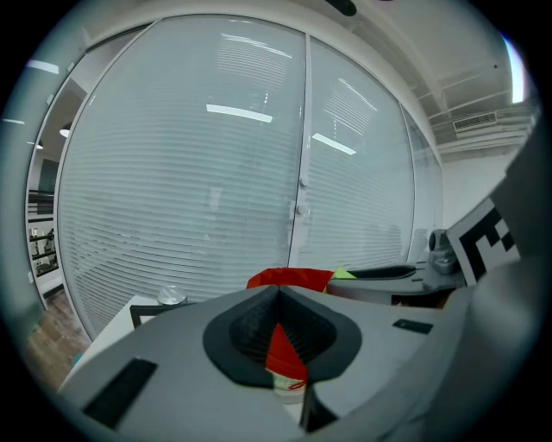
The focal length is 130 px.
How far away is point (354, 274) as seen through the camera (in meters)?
0.146

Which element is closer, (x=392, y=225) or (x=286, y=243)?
(x=286, y=243)

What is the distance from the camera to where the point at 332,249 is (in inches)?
19.29

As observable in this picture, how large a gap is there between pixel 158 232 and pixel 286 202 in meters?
0.408

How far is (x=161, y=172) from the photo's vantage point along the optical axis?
0.298m

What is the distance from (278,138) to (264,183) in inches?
6.57

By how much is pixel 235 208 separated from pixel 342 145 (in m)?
0.509

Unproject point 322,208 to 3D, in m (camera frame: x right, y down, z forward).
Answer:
(0.171, -0.042, 0.459)

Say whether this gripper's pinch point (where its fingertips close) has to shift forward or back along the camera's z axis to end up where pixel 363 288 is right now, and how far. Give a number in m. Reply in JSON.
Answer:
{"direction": "back", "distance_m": 0.020}

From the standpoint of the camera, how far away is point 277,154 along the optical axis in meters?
0.399

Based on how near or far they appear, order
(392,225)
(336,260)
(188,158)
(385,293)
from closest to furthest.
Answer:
(385,293), (188,158), (336,260), (392,225)

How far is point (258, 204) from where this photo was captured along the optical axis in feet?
1.286

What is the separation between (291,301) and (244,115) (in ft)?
1.646

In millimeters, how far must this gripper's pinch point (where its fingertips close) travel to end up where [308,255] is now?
371

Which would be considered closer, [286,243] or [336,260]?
[286,243]

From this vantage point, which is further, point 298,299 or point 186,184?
point 186,184

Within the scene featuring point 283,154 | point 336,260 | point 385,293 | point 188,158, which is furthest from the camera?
point 336,260

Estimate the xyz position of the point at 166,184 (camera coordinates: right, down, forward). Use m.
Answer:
(-0.313, -0.103, 0.306)

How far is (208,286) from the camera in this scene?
358 mm

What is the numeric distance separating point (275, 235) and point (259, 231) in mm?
55

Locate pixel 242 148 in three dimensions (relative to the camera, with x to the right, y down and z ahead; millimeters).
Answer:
(-100, -219, 365)

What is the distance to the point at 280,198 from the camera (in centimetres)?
41.2

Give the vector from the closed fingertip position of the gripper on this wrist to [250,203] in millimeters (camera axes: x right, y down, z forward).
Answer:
(-82, -103, 275)

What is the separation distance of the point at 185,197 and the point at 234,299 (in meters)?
0.358

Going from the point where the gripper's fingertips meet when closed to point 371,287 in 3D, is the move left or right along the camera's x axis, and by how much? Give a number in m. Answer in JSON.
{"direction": "right", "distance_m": 0.072}

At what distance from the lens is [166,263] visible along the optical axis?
0.316m

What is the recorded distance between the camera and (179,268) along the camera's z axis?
329 millimetres
